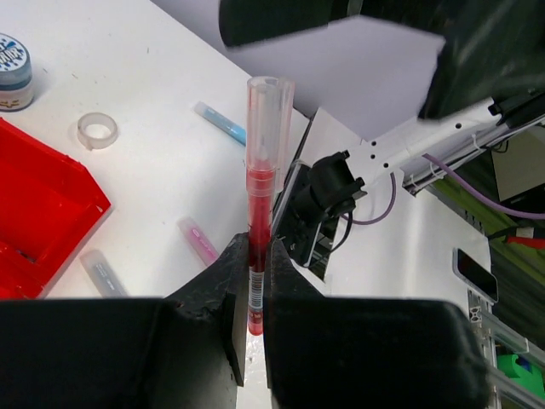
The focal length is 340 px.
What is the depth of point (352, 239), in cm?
65.2
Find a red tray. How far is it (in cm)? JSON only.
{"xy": [54, 202], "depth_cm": 41.0}
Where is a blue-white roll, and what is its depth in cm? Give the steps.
Location: (15, 68)
Edge pixels: (17, 40), (17, 110)
Size in pixels = 110 - 40 = 70 px
True size: about 8.4 cm
Distance from the camera = focal length * true size / size in pixels = 340 * 8.4 / 70 = 40.8 cm
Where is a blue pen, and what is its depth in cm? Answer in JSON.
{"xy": [235, 131], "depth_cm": 60.2}
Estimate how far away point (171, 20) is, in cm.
66.6
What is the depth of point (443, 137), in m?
0.437
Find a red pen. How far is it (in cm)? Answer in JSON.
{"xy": [269, 94], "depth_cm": 10.0}
